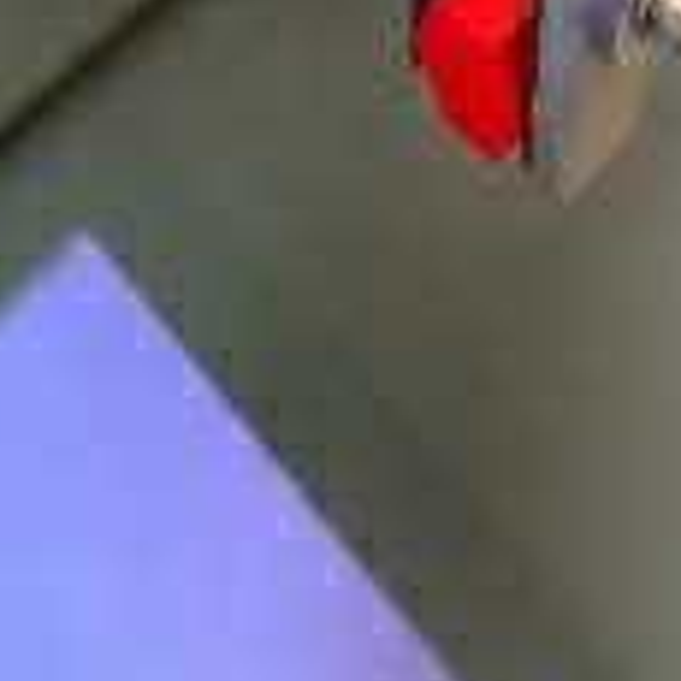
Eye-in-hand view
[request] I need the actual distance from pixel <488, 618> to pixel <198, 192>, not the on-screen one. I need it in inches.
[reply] 4.1 in.
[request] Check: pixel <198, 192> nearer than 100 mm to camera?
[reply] Nope.
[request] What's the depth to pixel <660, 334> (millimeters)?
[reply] 204 mm.
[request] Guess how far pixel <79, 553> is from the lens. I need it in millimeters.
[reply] 139 mm.
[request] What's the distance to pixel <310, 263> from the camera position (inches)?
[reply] 8.7 in.
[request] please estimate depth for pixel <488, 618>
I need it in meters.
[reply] 0.184 m.
